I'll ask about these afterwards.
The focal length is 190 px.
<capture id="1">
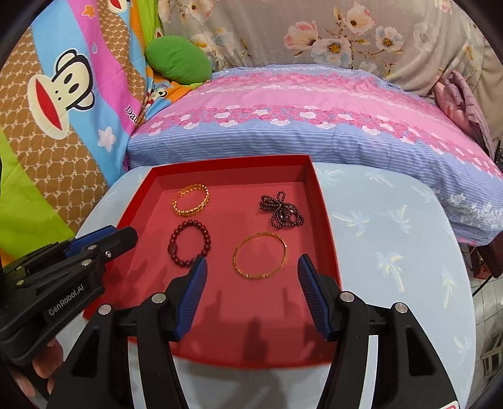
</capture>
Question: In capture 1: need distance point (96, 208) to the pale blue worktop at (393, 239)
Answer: 51.2 cm

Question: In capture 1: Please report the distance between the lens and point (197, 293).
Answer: 9.4 cm

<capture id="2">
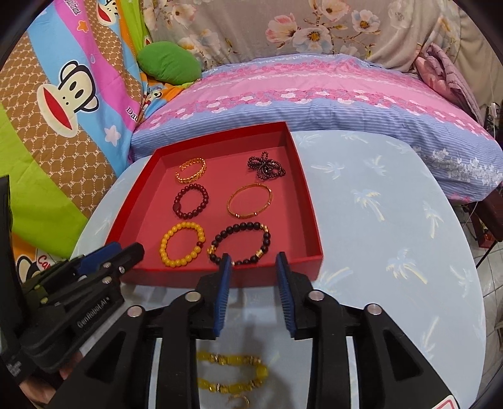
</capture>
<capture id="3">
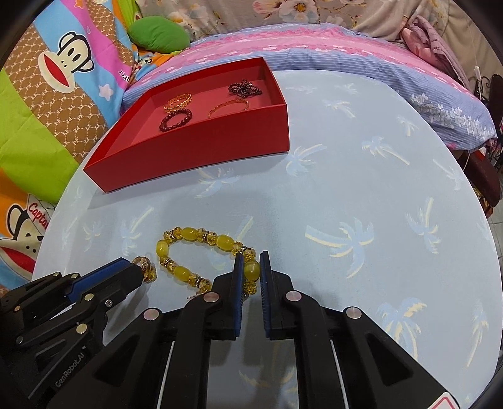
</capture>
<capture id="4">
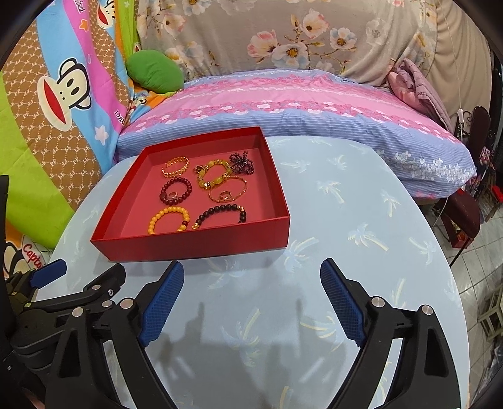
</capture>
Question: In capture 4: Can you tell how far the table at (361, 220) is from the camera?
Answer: 22.6 cm

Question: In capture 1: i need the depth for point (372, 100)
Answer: 46.7 cm

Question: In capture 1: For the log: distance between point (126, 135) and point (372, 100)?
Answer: 73.8 cm

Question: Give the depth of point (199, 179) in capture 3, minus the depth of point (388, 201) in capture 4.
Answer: -6.6 cm

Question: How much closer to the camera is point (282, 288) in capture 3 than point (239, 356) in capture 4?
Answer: 5.1 cm

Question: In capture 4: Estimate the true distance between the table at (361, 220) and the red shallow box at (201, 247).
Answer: 20.0 cm

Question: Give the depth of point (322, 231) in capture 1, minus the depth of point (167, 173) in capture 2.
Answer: -15.6 cm

